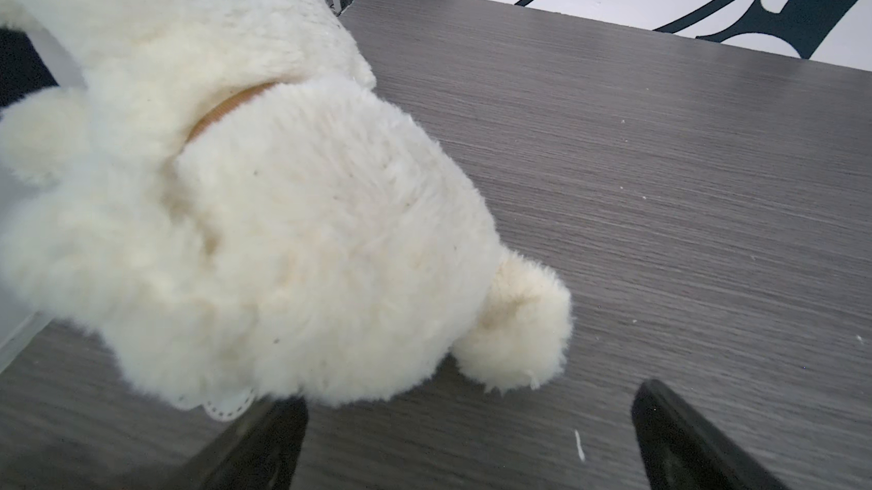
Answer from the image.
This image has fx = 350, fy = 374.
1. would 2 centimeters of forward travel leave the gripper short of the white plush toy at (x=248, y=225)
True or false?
False
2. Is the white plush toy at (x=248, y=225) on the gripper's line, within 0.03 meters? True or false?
False
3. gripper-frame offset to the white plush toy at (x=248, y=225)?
Left: 5.1 centimeters, up: 4.7 centimeters, forward: 1.0 centimeters
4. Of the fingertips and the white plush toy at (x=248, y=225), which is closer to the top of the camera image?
The white plush toy at (x=248, y=225)
